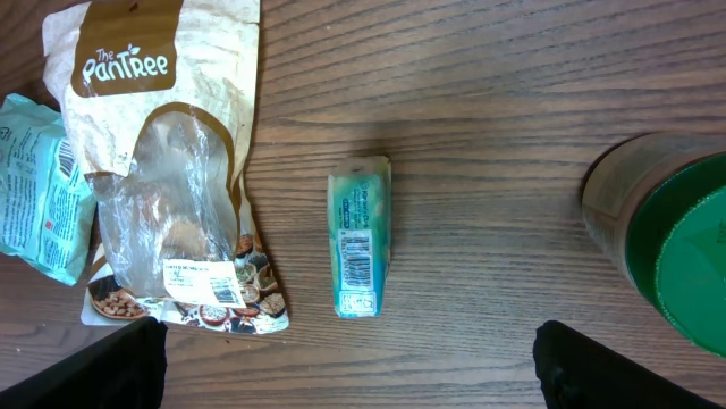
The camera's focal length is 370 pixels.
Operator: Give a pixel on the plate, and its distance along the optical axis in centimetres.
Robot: not visible
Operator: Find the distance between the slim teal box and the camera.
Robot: ~17.5 cm
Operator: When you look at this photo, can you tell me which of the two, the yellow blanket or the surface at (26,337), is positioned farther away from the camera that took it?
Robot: not in frame
